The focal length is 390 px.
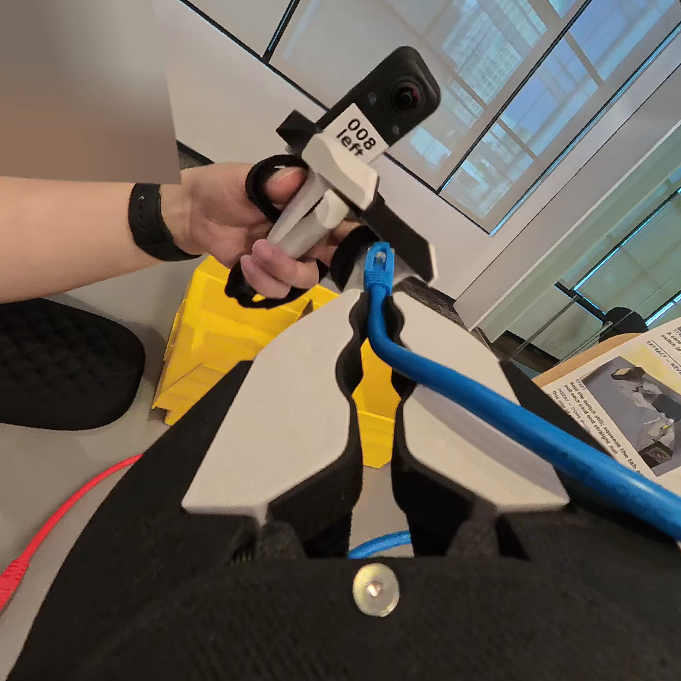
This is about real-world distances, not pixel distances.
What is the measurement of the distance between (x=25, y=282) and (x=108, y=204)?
9.4 cm

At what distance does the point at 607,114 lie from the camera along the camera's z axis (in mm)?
2756

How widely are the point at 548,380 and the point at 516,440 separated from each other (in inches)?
18.00

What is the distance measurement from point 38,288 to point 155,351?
13.4cm

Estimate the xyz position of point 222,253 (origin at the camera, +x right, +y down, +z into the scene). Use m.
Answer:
(-0.079, -0.062, 0.279)

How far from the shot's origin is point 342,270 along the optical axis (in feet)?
0.773

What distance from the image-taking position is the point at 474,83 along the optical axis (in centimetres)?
260.0

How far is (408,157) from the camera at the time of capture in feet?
9.477

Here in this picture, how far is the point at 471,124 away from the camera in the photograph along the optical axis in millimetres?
2787

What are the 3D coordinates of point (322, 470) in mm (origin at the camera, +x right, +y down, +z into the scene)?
(-2, 23, 72)

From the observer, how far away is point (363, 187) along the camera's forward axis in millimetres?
152

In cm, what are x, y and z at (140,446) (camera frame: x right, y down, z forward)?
(-17.1, 9.1, 37.5)

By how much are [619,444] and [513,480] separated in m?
0.417

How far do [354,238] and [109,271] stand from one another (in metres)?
0.216

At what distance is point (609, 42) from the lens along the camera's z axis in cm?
250.2

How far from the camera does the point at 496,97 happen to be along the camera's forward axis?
2.680m

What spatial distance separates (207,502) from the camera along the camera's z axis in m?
0.069

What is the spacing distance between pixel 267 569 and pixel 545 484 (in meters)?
0.046
